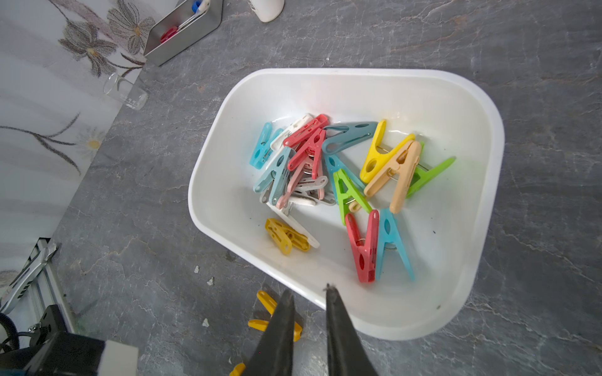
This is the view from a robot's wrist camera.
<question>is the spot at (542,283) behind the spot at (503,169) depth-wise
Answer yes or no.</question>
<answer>No</answer>
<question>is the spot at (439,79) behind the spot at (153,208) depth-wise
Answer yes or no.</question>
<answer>No</answer>
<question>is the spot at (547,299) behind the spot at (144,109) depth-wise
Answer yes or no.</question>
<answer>No</answer>
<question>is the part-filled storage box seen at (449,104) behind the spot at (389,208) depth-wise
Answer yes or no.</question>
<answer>No</answer>
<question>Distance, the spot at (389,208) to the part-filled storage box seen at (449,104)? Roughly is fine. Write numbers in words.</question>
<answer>Eight centimetres</answer>
